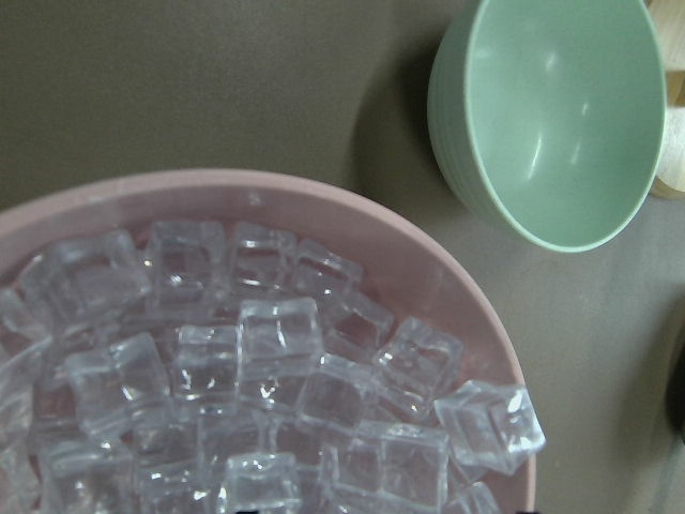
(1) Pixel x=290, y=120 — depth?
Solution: The camera is 0.217 meters from pixel x=290, y=120.
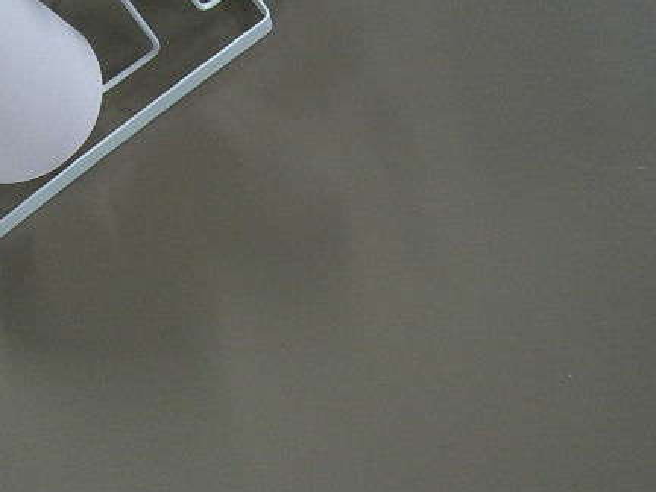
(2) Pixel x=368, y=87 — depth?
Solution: The camera is 0.371 meters from pixel x=368, y=87.
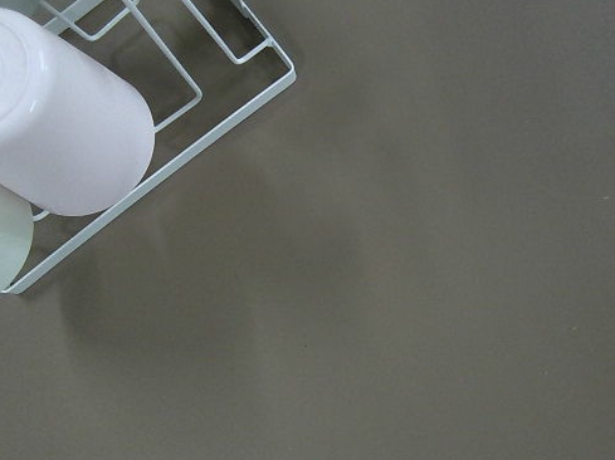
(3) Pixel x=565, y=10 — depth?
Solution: The camera is 0.367 meters from pixel x=565, y=10.
